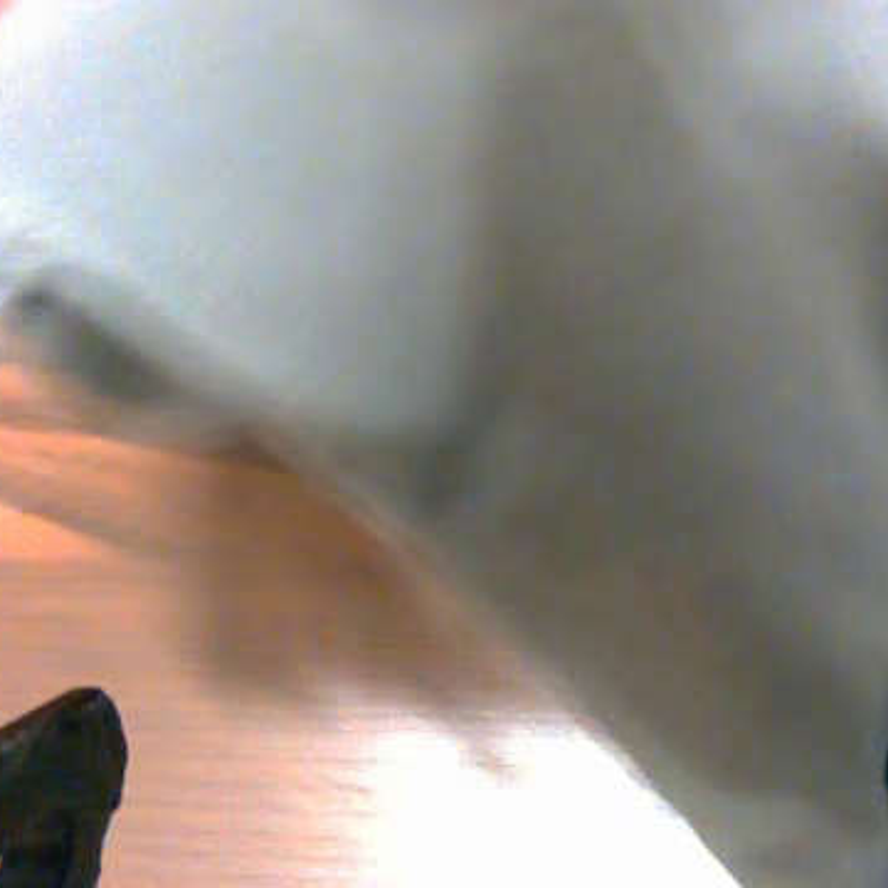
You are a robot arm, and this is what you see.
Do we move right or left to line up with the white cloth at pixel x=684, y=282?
right

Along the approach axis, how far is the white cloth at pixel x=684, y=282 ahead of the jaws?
2.3in

